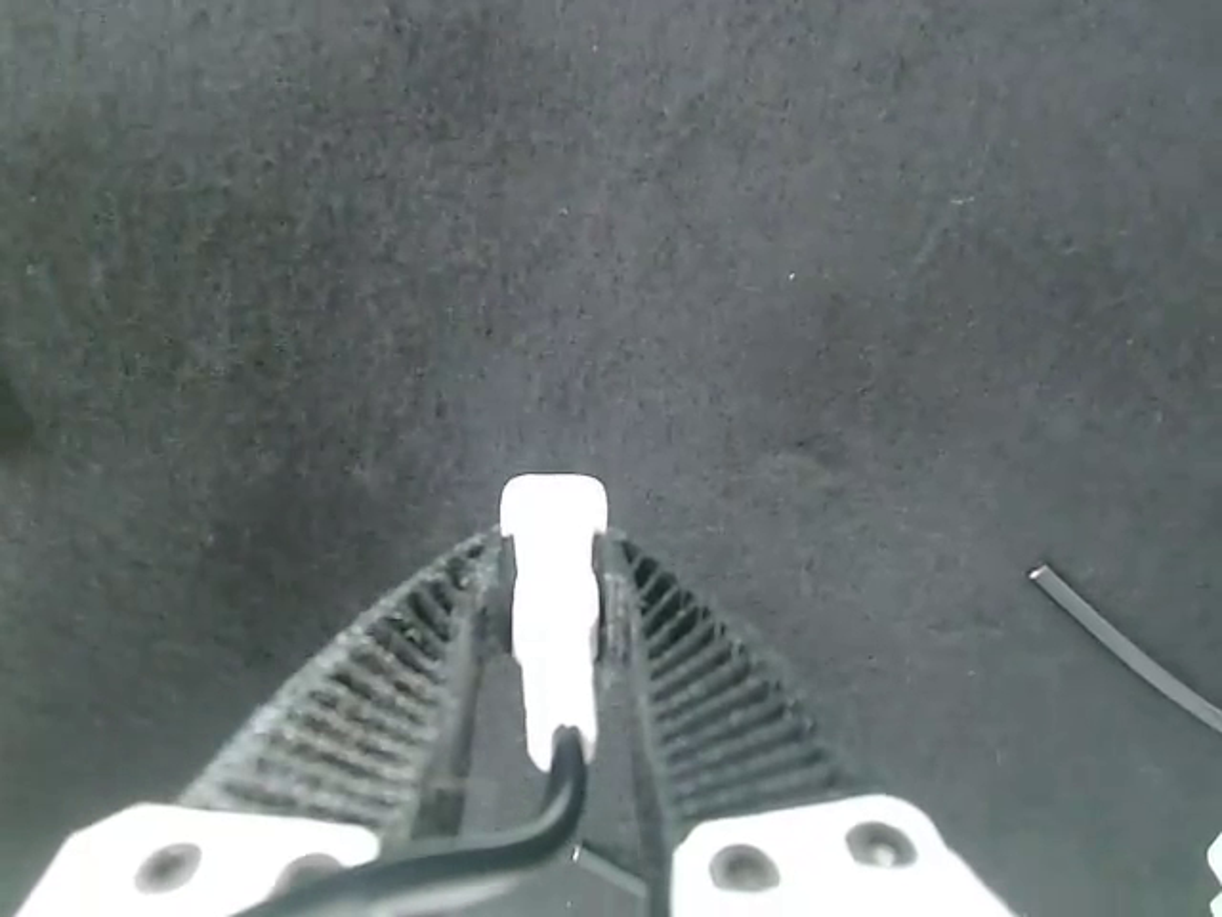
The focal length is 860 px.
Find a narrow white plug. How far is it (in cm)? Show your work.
Pixel: (556, 602)
Edge pixels: (554, 474), (554, 730)
Size in the image = 730 - 474 = 256 px
Real size ≈ 3.9 cm
Distance from the camera = focal length × real size / size in the image = 860 × 3.9 / 256 = 13.1 cm
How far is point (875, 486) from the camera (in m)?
0.20
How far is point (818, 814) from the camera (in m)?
0.08
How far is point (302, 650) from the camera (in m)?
0.21
